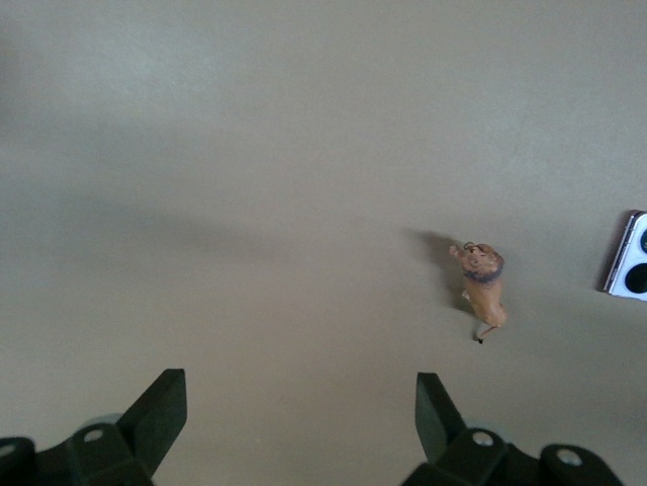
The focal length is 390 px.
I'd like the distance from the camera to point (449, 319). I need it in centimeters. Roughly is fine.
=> 42 centimeters
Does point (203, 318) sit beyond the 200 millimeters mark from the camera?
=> yes
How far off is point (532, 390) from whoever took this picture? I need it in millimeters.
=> 430 millimeters
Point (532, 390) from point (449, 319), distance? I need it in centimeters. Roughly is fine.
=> 13 centimeters
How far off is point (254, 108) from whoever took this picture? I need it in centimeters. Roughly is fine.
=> 37 centimeters
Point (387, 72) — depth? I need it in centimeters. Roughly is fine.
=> 36 centimeters
